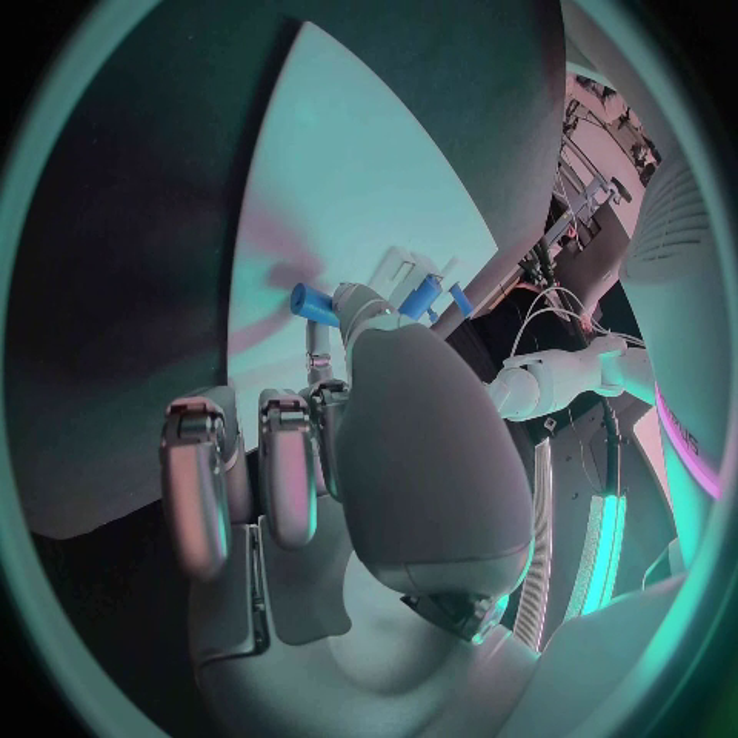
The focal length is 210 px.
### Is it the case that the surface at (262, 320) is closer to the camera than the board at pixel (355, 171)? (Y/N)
N

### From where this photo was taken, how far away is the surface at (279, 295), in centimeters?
The depth is 11.5 centimeters.

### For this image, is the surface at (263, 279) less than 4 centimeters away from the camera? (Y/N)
N

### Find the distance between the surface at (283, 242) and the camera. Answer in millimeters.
It's 89 millimeters away.

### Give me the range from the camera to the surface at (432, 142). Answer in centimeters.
Roughly 8.6 centimeters from the viewpoint.

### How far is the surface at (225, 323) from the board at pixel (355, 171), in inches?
My estimate is 3.9 inches.

